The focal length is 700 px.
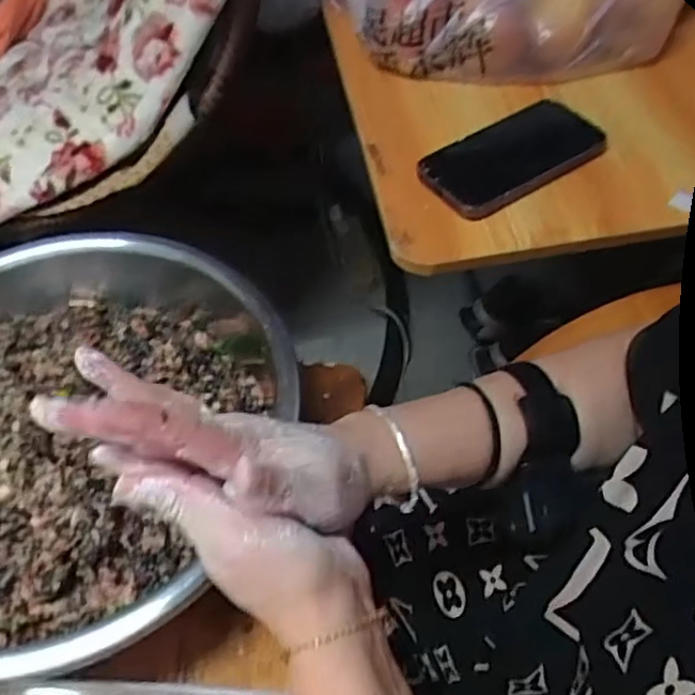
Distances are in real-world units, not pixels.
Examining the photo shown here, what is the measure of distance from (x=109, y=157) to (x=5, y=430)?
339mm

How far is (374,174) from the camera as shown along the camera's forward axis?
61.1cm

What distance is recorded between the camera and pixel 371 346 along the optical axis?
1.35 m

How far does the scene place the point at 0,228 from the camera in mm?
794

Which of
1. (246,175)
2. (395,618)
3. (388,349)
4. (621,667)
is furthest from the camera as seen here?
(246,175)

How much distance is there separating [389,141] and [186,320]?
260mm

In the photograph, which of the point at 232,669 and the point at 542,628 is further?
the point at 232,669

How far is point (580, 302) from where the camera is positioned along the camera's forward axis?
3.772 feet

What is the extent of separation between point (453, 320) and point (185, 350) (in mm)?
722

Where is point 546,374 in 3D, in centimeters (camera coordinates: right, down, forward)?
(12.9, 1.8, 45.1)

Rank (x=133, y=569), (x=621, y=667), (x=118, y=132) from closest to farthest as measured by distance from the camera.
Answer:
(x=621, y=667) < (x=133, y=569) < (x=118, y=132)

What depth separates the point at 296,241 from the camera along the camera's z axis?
1.38 metres

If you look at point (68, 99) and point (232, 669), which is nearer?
point (232, 669)

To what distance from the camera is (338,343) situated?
1.33 metres

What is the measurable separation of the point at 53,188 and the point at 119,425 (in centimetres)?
54.8

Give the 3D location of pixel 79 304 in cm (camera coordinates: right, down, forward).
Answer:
(-26.2, -4.2, 68.0)

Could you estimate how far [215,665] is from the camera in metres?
0.54

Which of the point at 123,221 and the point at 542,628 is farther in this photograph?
the point at 123,221

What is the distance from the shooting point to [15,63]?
0.93m

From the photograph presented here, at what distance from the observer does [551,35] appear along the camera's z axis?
63.8 cm

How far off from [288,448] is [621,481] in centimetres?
19.0

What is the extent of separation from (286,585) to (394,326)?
3.347 ft

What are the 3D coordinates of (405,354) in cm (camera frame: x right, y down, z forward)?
(10.9, 1.3, 130.4)
